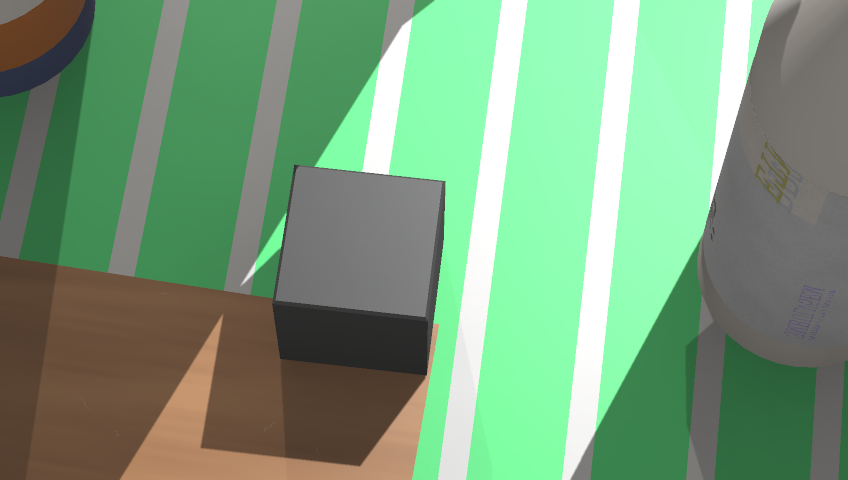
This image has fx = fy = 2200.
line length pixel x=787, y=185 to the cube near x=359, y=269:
4.7 in
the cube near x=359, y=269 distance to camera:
22.9 in
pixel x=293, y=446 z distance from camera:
23.8 in
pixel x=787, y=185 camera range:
20.8 in
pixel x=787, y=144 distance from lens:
20.3 in
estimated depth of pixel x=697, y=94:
25.6 in
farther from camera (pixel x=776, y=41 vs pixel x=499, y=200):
pixel x=499, y=200
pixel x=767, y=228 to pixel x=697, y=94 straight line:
4.2 in
